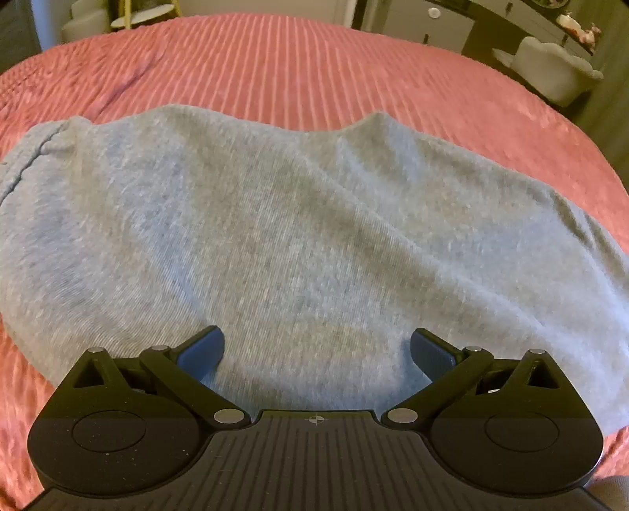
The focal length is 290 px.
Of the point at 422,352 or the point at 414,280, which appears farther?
the point at 414,280

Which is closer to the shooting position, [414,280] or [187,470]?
[187,470]

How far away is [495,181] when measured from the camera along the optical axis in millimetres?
231

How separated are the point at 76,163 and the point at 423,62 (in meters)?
0.485

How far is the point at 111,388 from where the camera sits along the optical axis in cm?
6.0

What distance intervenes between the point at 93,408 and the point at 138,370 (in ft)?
0.090

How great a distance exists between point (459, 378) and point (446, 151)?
22.3 cm

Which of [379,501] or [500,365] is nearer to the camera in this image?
[379,501]

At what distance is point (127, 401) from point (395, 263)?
15.1cm

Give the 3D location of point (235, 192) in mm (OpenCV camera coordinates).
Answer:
(-50, -44, 180)

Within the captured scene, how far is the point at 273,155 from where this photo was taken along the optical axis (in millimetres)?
189

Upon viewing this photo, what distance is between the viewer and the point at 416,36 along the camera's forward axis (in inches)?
43.33

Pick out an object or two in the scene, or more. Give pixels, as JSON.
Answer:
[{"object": "pale armchair", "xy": [550, 70]}, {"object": "ribbed pink bedspread", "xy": [274, 63]}]

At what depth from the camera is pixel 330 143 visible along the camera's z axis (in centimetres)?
21.8

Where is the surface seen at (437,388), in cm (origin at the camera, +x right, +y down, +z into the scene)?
(3.4, 3.5, 7.2)

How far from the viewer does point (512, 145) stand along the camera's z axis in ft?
1.000

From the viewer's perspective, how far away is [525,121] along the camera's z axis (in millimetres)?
354

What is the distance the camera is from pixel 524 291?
184 mm
